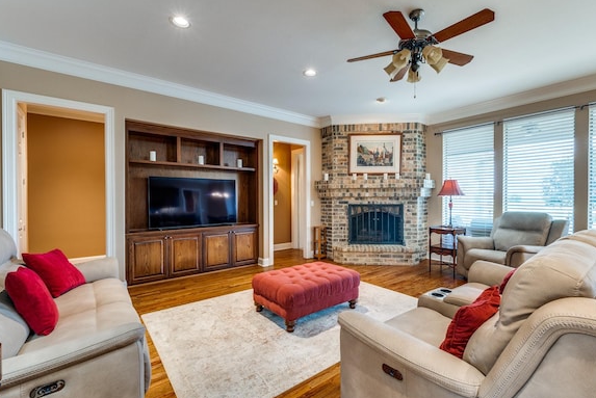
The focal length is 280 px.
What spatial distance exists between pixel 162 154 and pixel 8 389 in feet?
12.6

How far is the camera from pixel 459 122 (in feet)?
16.3

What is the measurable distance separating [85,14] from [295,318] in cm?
320

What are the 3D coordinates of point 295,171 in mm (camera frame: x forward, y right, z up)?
(6806, -28, 647)

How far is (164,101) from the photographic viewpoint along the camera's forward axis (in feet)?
13.3

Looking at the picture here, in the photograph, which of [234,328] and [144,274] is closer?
[234,328]

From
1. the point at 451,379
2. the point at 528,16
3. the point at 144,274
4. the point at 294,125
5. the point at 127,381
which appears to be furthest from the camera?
the point at 294,125

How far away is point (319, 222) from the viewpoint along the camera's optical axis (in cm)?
578

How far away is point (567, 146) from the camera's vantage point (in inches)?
148

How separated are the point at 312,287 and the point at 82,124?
509 centimetres

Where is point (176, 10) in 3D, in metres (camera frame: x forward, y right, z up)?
(2.42, -1.01, 1.57)

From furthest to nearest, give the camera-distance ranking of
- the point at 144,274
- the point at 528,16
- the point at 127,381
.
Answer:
the point at 144,274
the point at 528,16
the point at 127,381

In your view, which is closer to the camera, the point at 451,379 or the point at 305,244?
the point at 451,379

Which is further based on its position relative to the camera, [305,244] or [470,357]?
[305,244]

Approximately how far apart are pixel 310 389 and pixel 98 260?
2.32 metres

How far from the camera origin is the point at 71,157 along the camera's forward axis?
5.01m

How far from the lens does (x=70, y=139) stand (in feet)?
16.4

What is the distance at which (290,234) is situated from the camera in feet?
22.6

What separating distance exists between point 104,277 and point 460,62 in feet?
12.8

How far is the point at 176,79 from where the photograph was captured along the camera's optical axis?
388cm

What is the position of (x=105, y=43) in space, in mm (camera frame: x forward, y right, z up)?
(2961, -1940, 1579)

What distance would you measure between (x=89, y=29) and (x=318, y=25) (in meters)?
2.12

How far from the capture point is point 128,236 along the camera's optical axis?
12.6 feet
